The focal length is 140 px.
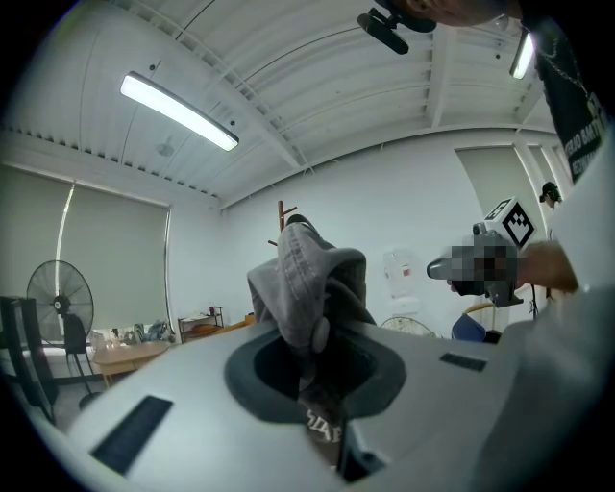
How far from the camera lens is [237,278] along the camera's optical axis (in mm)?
2436

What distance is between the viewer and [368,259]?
158.0cm

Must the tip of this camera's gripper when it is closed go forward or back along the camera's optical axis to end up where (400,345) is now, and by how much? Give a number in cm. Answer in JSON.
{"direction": "back", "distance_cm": 4.9}

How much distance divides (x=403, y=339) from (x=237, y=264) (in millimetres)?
2777

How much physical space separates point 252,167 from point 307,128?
41.17 inches

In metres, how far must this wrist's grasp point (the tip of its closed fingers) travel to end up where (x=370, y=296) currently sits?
1.637

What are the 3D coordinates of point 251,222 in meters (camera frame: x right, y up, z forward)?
(-1.021, 0.424, 2.471)

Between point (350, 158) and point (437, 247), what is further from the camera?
point (350, 158)

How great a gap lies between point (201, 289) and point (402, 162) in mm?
3605

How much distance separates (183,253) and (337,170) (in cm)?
276.6

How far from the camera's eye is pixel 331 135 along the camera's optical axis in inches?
63.29

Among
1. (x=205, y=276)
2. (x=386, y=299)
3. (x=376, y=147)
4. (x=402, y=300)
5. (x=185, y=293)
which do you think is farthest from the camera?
(x=205, y=276)

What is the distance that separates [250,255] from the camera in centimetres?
237.5

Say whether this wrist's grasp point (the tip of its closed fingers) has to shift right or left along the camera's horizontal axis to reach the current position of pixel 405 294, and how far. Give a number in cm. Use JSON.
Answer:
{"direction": "right", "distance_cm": 93.5}

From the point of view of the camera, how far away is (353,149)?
5.505 feet

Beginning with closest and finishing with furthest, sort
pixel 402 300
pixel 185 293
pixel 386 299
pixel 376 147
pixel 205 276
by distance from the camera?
pixel 402 300 → pixel 386 299 → pixel 376 147 → pixel 185 293 → pixel 205 276

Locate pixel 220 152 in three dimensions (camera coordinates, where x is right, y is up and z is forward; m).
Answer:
(-1.185, 1.268, 1.577)

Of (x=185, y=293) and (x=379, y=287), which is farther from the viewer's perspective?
(x=185, y=293)

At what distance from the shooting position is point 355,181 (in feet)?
5.787

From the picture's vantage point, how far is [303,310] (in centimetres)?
7.1

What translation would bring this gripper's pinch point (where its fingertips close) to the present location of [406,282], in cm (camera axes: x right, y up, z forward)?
(95.2, -29.8, 112.5)

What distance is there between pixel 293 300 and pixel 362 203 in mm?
1840

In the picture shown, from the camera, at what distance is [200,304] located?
2.037 m

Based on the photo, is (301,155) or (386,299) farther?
(301,155)

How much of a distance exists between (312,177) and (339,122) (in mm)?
842

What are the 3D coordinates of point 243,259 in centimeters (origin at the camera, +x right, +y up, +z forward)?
(-114.5, -24.5, 242.7)

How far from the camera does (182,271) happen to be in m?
1.904
